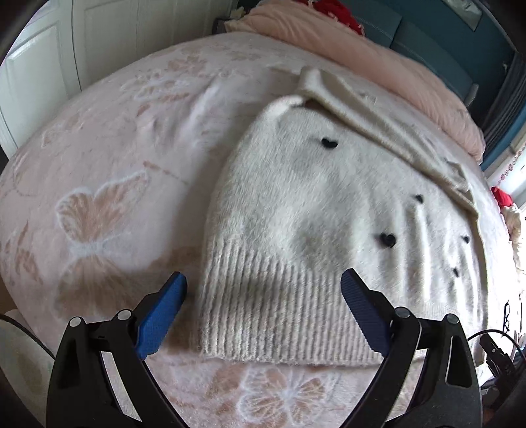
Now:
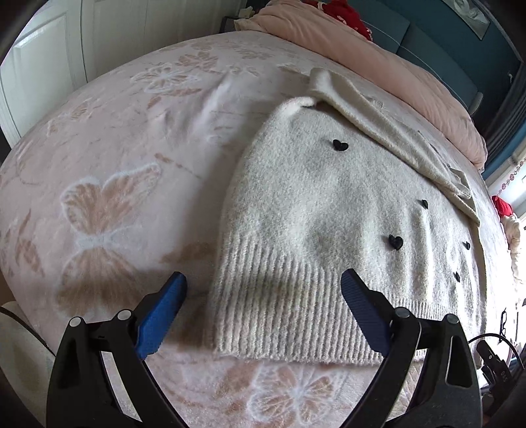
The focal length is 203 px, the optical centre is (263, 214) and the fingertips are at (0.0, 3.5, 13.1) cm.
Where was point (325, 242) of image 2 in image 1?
[313, 243]
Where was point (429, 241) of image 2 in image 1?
[425, 236]
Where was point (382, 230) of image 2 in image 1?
[374, 228]
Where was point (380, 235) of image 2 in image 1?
[372, 234]
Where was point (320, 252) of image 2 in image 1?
[307, 253]
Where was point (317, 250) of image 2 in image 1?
[303, 251]
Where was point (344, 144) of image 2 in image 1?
[334, 142]
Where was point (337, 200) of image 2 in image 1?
[326, 200]
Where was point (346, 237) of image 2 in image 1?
[335, 236]
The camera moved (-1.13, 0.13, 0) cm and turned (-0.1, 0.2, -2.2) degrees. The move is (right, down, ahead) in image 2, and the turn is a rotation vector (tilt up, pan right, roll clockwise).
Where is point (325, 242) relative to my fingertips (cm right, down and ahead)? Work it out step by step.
Match in image 1: (313, 243)
Lens distortion: too large to triangulate
Depth ≈ 14.2 cm
Right of the camera ≈ 4.5 cm
Down from the camera ≈ 2.0 cm
From the fingertips = (right, down, depth) - fingertips = (4.5, 2.0, 14.2) - (0.0, 3.5, 13.1) = (4.5, -1.5, 1.1) cm
Between the fingers? maybe
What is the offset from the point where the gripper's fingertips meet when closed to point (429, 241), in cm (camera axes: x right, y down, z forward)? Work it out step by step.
Match in image 1: (425, 236)
Lens distortion: too large to triangulate
Depth ≈ 17.7 cm
Right of the camera ≈ 19.4 cm
Down from the camera ≈ 3.1 cm
From the fingertips = (right, down, depth) - fingertips = (19.4, 3.1, 17.7) - (0.0, 3.5, 13.1) = (19.4, -0.4, 4.6) cm
Between the fingers? no
